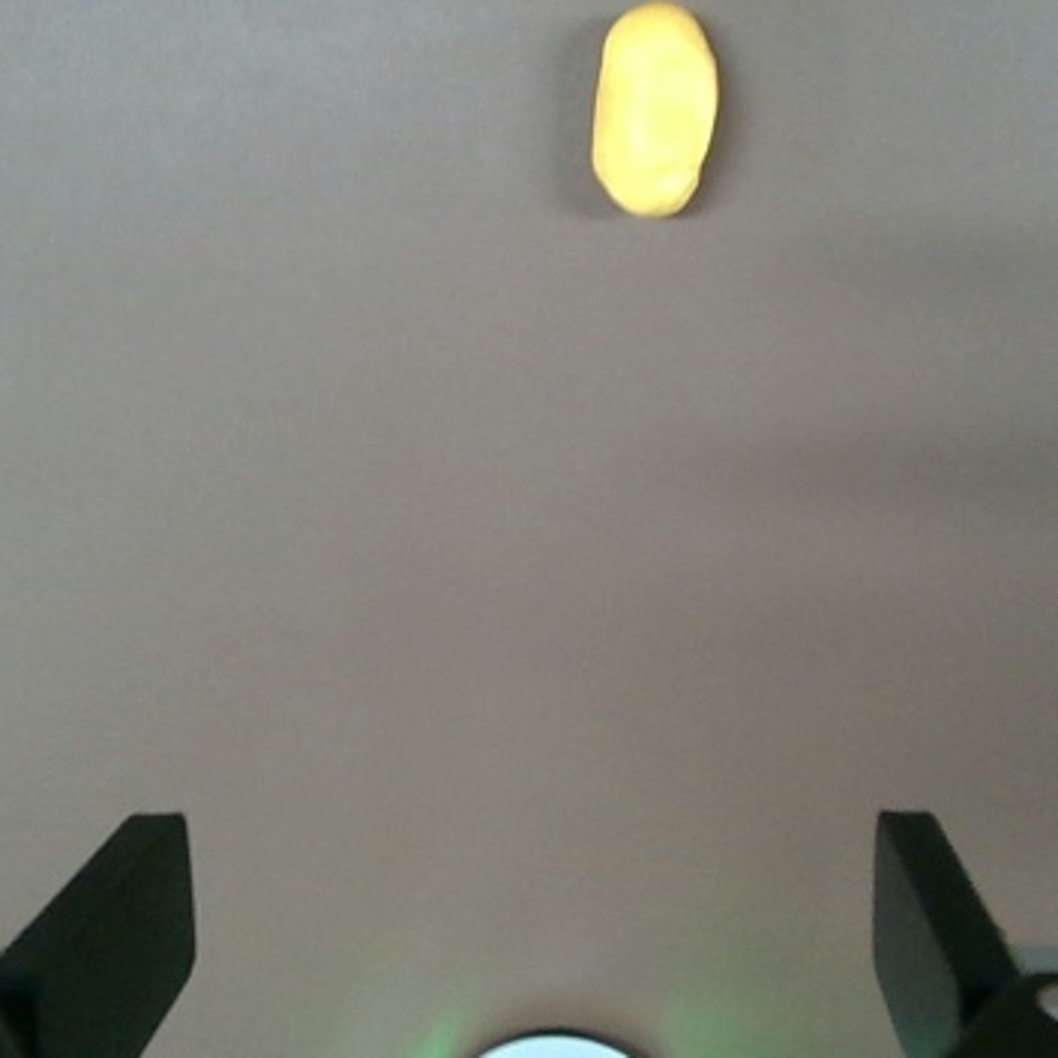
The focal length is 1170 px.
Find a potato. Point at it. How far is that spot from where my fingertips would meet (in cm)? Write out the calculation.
Where the fingertips would meet: pixel (535, 889), depth ~ 16.4 cm
Potato: pixel (660, 109), depth ~ 50.2 cm
Ahead = object depth - fingertip depth = 50.2 - 16.4 = 33.8 cm
Right of the fingertips ~ 3.3 cm
Down from the fingertips ~ -21.0 cm
Distance = sqrt(ahead**2 + right**2 + down**2) = sqrt(33.8**2 + 3.3**2 + (-21.0)**2) = 39.9 cm
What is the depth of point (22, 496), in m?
0.626
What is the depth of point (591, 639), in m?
0.632
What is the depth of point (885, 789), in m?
0.648
